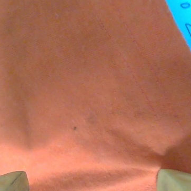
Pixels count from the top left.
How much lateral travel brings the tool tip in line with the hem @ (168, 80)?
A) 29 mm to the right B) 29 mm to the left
A
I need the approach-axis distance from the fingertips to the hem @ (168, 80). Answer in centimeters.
0.5 cm
